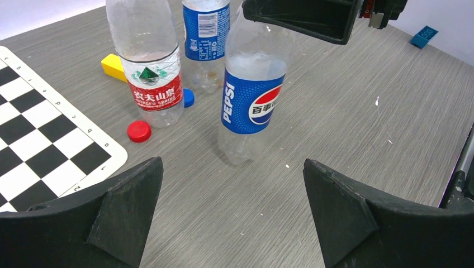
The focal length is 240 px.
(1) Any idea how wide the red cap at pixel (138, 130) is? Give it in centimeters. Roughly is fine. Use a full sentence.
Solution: The real width of the red cap at pixel (138, 130) is roughly 3 centimeters.
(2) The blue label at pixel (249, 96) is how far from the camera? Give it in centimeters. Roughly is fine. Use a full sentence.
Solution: The blue label at pixel (249, 96) sits 23 centimeters from the camera.
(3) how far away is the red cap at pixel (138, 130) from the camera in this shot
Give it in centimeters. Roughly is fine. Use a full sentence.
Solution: The depth of the red cap at pixel (138, 130) is 34 centimeters.
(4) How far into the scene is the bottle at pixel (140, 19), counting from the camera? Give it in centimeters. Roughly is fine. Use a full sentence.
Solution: In this image, the depth of the bottle at pixel (140, 19) is roughly 22 centimeters.
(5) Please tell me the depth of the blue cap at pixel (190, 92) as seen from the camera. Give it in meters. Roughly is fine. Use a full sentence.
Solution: The depth of the blue cap at pixel (190, 92) is 0.39 meters.
